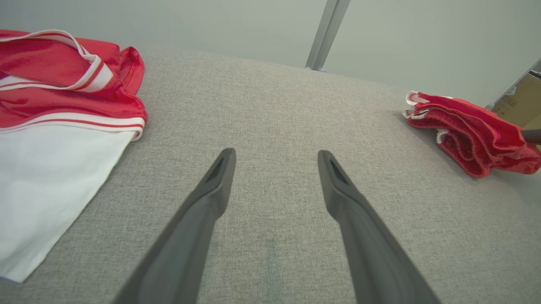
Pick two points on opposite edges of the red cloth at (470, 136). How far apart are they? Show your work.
Actual size: about 7.8 cm
Endpoints: (456, 162), (485, 109)
Size in the image = sqrt((485 - 456)^2 + (162 - 109)^2) = 60 px
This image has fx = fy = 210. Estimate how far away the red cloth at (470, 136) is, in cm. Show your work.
Distance from the camera = focal length * actual size / size in the image = 210 * 7.8 / 60 = 27.3 cm
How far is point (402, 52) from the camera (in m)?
0.732
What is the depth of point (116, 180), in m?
0.158
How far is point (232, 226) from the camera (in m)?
0.157
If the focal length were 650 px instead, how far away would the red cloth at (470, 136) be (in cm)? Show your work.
Distance from the camera = focal length * actual size / size in the image = 650 * 7.8 / 60 = 84.5 cm
